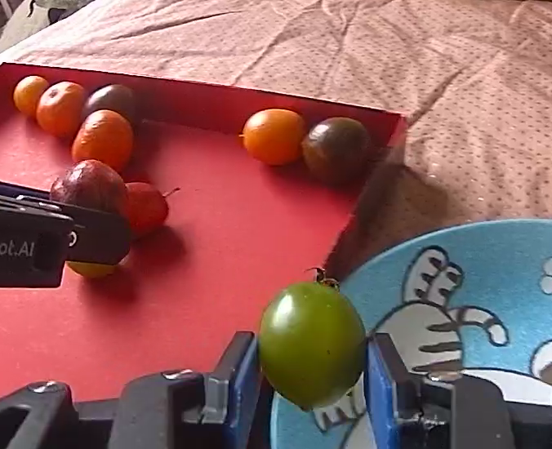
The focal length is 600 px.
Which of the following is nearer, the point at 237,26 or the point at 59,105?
the point at 59,105

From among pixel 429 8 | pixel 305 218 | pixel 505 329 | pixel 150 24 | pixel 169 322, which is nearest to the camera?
pixel 505 329

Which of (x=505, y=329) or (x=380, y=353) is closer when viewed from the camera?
(x=380, y=353)

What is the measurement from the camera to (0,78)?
45.3 cm

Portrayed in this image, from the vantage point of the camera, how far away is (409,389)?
0.336 feet

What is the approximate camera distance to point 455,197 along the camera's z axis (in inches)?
12.47

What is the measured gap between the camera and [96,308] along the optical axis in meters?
0.286

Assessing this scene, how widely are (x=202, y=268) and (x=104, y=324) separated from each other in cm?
5.6

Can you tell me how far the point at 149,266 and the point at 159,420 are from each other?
22.7 cm

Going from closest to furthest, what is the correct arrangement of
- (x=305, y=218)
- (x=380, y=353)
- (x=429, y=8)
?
(x=380, y=353) < (x=305, y=218) < (x=429, y=8)

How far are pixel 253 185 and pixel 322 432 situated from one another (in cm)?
16.5

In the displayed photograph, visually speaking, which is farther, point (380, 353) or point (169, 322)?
point (169, 322)

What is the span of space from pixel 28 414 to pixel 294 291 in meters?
0.077

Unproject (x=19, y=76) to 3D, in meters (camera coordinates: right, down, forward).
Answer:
(-0.209, -0.118, 0.455)

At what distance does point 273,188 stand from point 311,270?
0.224ft

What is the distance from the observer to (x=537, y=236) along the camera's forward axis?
0.867 feet

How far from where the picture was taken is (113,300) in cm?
28.9

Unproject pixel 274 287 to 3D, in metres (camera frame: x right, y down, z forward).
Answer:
(-0.001, 0.029, 0.283)

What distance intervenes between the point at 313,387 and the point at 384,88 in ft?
1.006

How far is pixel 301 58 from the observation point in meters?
0.448

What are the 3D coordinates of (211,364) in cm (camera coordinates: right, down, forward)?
(-2.8, 5.9, 25.4)

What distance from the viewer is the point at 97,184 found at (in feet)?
0.742

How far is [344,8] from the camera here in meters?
0.499
